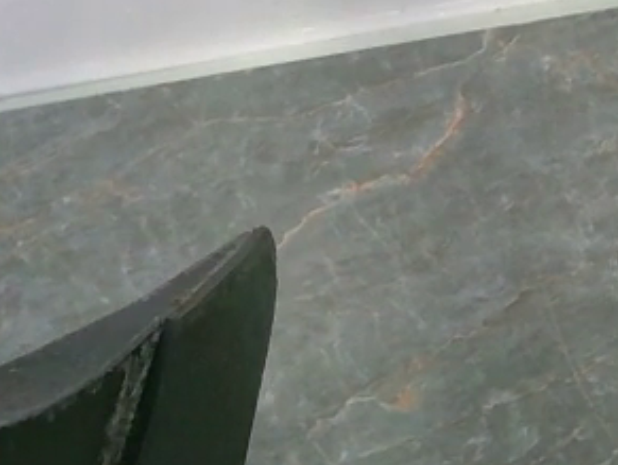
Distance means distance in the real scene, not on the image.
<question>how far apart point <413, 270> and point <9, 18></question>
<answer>32.3 centimeters.</answer>
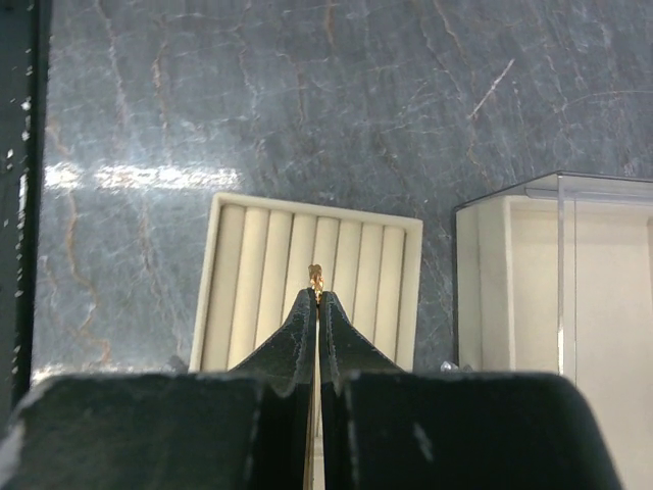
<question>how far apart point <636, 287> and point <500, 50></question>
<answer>20.3 centimeters.</answer>
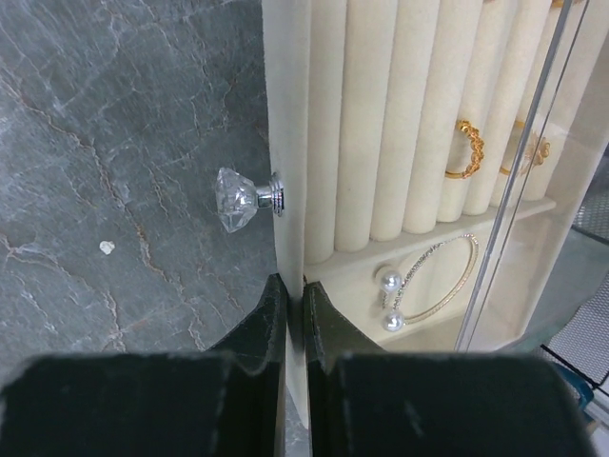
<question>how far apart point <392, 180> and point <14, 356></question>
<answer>20.6 centimeters.</answer>
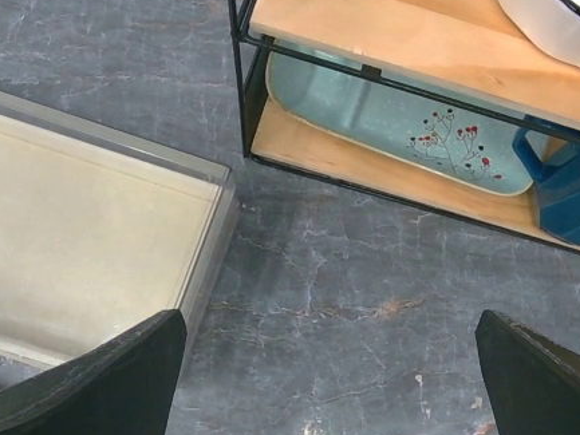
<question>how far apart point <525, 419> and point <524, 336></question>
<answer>1.8 centimeters.</answer>
